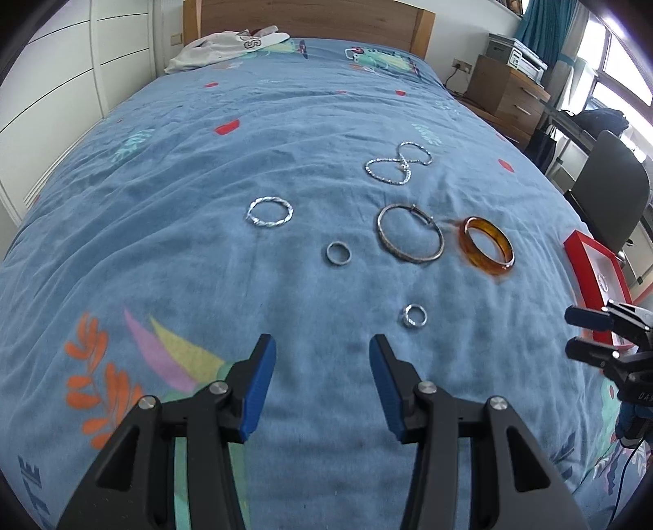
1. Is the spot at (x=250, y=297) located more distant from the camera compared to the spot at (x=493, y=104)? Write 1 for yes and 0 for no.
0
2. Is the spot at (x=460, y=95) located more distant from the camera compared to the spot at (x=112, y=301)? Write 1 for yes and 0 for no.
1
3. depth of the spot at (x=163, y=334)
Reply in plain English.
Its depth is about 14.8 centimetres.
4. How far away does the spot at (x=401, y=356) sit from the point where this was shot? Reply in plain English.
I'd say 16.5 centimetres.
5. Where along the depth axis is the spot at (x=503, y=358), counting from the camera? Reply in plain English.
Its depth is about 16.4 centimetres.
